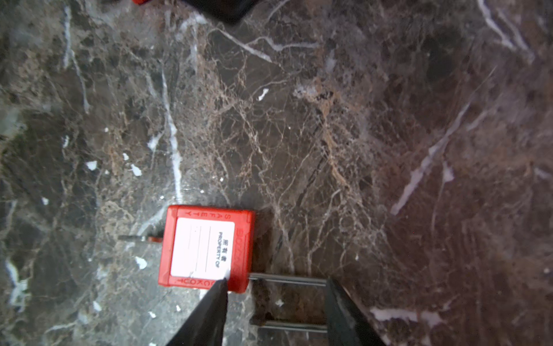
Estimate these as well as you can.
what in-plane offset gets the end effector aligned with the white label in the wrist cam view
Answer:
3.5 cm left; 1.5 cm up.
How far forward along the approach axis does the white label sit relative to the gripper's fingertips?
Answer:
1.7 cm.
